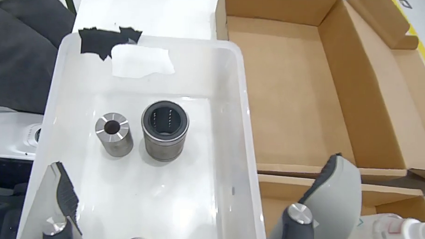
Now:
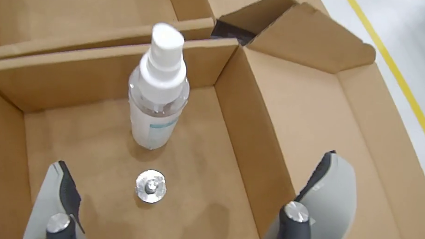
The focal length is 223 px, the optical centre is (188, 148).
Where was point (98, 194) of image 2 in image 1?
out of view
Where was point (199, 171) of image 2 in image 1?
out of view
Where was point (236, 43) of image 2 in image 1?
[420, 194]
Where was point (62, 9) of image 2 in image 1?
[267, 114]
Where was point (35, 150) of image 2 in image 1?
hidden
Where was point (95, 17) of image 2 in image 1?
[290, 127]
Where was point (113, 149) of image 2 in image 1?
out of view
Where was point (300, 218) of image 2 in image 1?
on the gripper
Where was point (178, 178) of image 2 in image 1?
out of view
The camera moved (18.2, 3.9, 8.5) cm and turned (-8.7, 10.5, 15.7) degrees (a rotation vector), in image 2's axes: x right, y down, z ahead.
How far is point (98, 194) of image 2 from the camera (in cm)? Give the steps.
Match in image 1: out of view, so can't triangulate
Depth: about 21.1 cm
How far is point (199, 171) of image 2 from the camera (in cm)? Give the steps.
Match in image 1: out of view, so can't triangulate
Depth: about 23.5 cm
